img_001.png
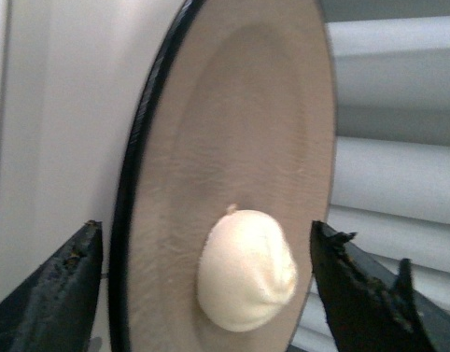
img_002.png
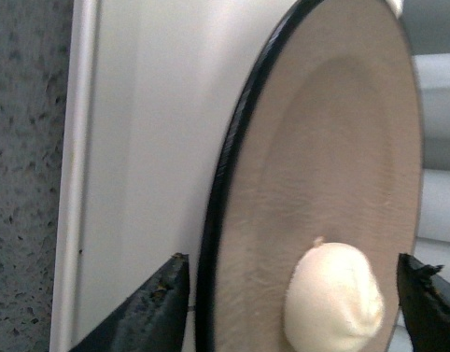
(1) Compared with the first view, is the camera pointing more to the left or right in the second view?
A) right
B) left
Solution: B
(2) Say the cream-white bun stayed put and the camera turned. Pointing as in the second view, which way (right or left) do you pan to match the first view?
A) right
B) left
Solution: A
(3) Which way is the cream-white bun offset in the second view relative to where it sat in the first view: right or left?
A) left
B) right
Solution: B
